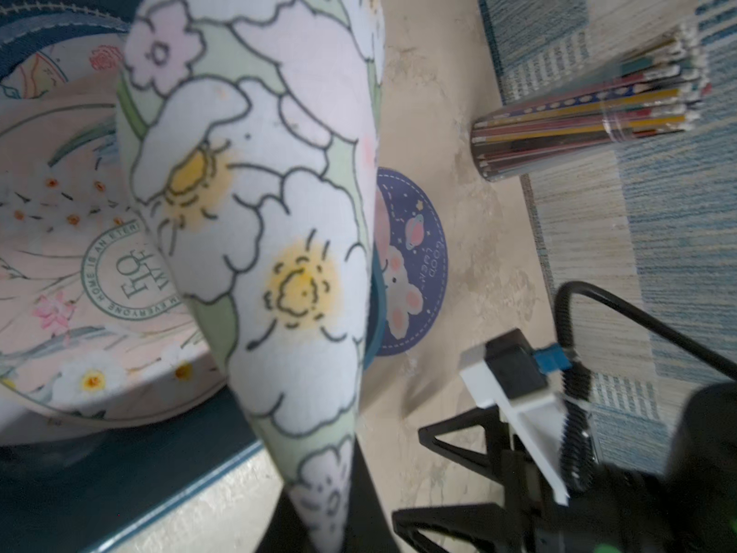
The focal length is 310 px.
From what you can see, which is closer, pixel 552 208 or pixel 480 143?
pixel 480 143

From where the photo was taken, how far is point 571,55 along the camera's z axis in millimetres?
408

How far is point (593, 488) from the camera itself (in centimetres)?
20.4

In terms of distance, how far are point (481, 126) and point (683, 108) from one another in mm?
173

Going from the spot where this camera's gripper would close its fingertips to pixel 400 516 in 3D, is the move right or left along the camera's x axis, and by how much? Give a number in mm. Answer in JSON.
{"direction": "right", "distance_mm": 30}

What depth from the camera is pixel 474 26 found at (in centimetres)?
40.3

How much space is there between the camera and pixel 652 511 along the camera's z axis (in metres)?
0.194

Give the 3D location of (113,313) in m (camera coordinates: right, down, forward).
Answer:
(-0.138, 0.018, 0.157)

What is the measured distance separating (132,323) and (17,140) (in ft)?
0.321

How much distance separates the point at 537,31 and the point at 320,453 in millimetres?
540

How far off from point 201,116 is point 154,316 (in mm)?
159

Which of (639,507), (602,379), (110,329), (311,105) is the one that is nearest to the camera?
(311,105)

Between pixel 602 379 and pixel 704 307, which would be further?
pixel 602 379

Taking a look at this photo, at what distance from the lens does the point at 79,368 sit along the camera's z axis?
15.0cm

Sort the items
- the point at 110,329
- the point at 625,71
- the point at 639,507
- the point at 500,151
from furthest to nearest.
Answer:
the point at 500,151 > the point at 625,71 > the point at 639,507 > the point at 110,329

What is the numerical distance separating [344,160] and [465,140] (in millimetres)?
372

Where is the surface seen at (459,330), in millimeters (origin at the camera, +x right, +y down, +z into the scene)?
(104, 58, 373)

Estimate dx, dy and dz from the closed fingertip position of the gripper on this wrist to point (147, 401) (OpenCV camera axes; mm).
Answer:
(-120, 19, 74)

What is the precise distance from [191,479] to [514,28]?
1.881 ft

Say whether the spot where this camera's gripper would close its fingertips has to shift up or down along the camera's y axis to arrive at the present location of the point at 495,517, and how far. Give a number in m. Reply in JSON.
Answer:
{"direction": "down", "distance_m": 0.090}

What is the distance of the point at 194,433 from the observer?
0.589 ft

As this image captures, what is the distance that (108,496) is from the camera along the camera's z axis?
14.6cm

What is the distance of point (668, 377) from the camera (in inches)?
19.81

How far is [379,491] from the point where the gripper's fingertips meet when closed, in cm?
24.6

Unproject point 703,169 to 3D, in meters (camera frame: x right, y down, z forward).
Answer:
(0.382, -0.115, 0.385)

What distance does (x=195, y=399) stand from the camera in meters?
0.186

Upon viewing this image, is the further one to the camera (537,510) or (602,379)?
(602,379)
